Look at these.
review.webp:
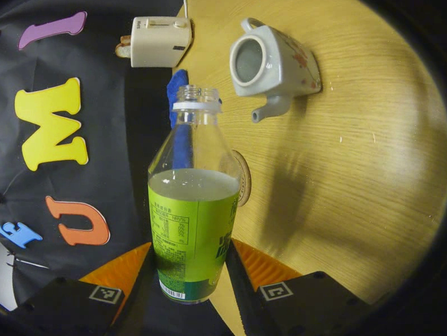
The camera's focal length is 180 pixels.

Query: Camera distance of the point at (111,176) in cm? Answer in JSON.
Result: {"value_cm": 53.8}
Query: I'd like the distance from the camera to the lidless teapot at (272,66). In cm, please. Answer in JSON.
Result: {"value_cm": 9.6}
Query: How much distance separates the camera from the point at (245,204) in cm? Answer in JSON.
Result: {"value_cm": 25.8}
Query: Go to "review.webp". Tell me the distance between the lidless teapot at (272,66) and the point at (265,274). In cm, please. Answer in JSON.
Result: {"value_cm": 14.1}
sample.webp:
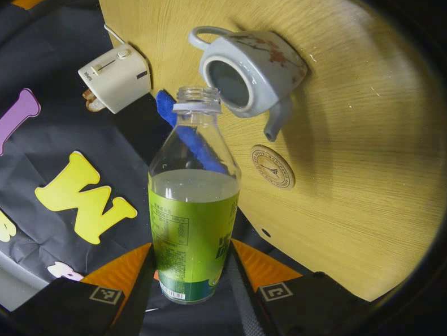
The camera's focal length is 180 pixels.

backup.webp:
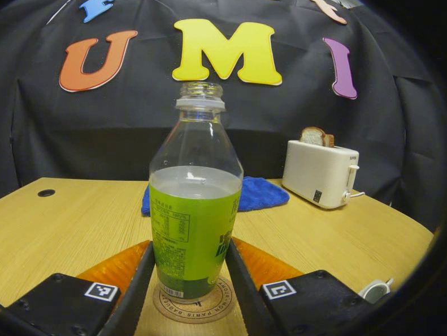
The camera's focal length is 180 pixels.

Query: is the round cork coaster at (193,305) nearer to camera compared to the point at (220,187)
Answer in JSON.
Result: {"value": false}
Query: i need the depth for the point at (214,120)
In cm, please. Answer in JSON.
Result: {"value_cm": 10.7}
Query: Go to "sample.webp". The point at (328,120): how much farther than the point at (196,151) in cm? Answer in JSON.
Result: {"value_cm": 4.3}
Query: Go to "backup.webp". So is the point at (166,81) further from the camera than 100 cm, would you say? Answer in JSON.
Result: {"value": false}
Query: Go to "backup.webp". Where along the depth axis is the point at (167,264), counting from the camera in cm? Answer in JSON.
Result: {"value_cm": 10.4}
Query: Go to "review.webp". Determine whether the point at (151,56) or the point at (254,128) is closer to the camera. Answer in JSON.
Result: {"value": "point at (254,128)"}
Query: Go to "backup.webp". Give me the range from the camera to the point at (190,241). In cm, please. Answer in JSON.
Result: {"value_cm": 9.6}
